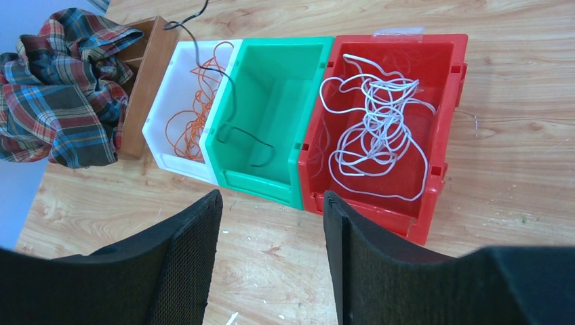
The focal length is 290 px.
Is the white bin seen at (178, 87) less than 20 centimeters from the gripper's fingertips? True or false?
false

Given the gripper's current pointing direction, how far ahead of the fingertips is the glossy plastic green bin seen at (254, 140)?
19.8 centimeters

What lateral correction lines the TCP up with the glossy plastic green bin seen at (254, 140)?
3.6 centimeters to the left

